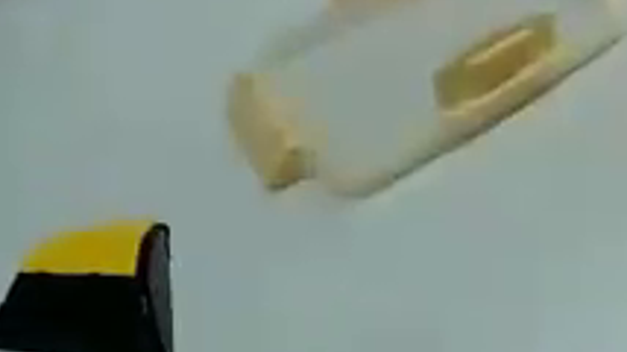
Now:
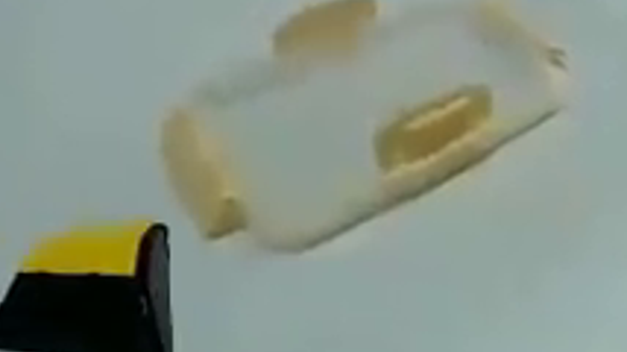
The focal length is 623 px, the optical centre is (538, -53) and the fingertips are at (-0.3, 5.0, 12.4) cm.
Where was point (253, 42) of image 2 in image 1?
out of view
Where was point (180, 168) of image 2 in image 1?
[243, 127]
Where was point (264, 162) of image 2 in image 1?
[327, 111]
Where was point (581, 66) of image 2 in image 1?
out of view
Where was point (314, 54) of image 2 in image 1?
[374, 0]
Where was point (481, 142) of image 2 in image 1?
[545, 73]
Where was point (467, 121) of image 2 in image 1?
[529, 53]
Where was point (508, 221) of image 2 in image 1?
[574, 154]
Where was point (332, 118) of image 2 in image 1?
[393, 62]
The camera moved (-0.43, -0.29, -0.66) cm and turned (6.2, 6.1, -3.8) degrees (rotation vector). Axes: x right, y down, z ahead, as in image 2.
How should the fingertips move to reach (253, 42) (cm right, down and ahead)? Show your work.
Same point in image 1: out of view, so can't triangulate
Depth by eye ≈ 32.7 cm
Right of the camera ≈ -16.3 cm
Down from the camera ≈ 5.4 cm
Offset = (right, down, depth) - fingertips = (-16.3, 5.4, 32.7) - (-0.3, 5.0, 12.4) = (-16.0, 0.4, 20.3) cm
Between the fingers? no
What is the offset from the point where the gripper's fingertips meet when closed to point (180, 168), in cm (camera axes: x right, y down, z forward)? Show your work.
Same point in image 1: (243, 127)
Lens distortion: too large to triangulate
Depth by eye ≈ 23.4 cm
Right of the camera ≈ -16.2 cm
Down from the camera ≈ 10.0 cm
Offset = (right, down, depth) - fingertips = (-16.2, 10.0, 23.4) - (-0.3, 5.0, 12.4) = (-15.9, 5.0, 11.0) cm
Between the fingers? no
